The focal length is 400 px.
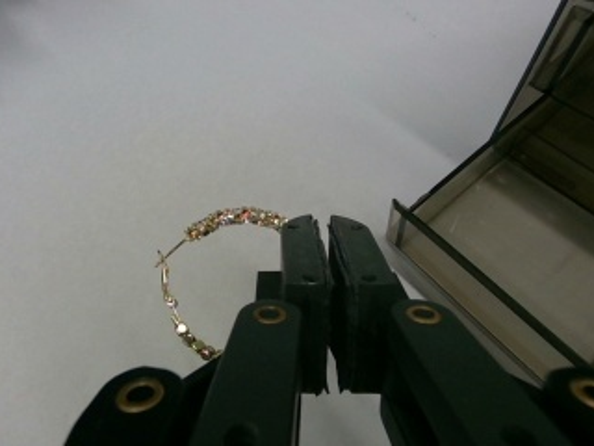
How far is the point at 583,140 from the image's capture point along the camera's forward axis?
146 mm

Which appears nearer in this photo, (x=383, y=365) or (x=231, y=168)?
(x=383, y=365)

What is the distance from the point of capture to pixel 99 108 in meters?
0.219

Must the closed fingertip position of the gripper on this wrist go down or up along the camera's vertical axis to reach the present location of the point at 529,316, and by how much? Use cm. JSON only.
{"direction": "down", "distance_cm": 2.0}

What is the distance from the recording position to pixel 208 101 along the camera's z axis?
0.213m

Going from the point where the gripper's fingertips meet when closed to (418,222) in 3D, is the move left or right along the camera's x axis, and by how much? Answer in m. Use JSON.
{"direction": "right", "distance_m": 0.034}

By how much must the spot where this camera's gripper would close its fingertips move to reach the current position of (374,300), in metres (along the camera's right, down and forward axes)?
(0.009, 0.008, -0.038)

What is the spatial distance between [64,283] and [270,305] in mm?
136

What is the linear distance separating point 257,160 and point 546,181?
4.89 inches

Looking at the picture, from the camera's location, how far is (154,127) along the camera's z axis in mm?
208

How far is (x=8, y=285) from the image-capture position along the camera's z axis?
17.1 cm

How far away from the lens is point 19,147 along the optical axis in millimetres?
211

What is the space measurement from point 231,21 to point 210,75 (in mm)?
47

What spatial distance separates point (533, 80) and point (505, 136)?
0.81 inches

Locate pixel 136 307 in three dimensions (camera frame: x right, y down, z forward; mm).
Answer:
(-65, 34, 160)

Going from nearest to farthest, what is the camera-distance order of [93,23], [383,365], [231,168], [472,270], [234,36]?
[383,365]
[472,270]
[231,168]
[234,36]
[93,23]

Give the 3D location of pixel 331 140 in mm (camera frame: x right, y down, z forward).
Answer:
(16, -39, 193)

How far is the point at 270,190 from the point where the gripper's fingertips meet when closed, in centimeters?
7.5

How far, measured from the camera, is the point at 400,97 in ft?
0.662

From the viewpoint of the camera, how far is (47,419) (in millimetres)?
142

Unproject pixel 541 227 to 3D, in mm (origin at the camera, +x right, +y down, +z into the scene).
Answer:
(95, 2, 160)

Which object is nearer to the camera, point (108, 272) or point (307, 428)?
point (307, 428)

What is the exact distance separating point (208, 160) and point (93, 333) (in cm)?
9.1

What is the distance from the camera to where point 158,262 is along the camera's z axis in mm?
169

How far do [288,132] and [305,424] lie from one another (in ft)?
0.420

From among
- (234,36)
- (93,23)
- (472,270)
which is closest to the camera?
(472,270)
